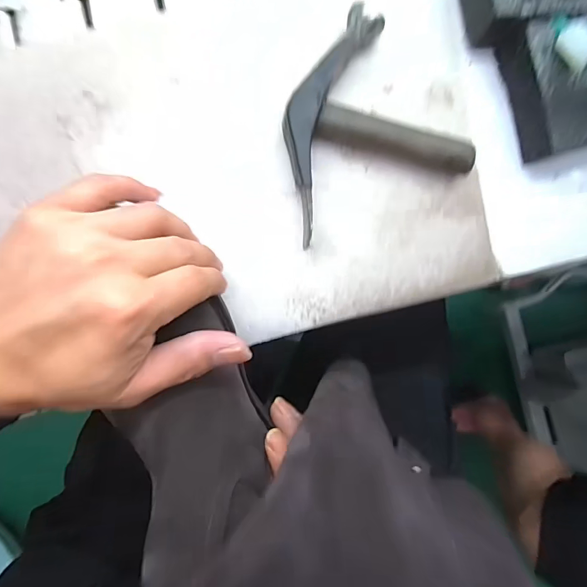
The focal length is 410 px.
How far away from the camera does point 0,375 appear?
17.6 cm

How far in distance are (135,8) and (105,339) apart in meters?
0.32

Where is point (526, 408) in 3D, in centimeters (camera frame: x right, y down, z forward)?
(51.7, 25.3, 97.0)

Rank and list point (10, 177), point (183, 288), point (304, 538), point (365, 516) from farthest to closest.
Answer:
point (10, 177) > point (183, 288) > point (365, 516) > point (304, 538)

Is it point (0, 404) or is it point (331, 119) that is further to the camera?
point (331, 119)

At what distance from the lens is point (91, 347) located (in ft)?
0.57

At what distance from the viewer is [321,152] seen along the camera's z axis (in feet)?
0.96

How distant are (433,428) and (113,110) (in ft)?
1.33

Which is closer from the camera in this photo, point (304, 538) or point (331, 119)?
point (304, 538)

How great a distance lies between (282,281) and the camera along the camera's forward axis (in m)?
0.29

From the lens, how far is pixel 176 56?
0.30 meters

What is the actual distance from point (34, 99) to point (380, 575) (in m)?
0.34

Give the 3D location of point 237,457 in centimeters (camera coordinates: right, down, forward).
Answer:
(-2.9, 8.1, 20.8)

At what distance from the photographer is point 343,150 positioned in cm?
29.4

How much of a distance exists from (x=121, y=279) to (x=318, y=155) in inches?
7.01

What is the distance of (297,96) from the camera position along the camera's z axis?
269 mm

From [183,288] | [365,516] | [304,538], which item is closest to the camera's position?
[304,538]

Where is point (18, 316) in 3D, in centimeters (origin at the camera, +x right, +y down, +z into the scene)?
(-12.2, 1.0, 17.4)

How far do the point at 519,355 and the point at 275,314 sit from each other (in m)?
0.86

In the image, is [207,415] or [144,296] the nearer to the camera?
[144,296]

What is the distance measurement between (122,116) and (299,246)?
15.8 centimetres

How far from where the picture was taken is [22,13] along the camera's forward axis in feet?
1.08

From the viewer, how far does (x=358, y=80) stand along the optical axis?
0.976ft
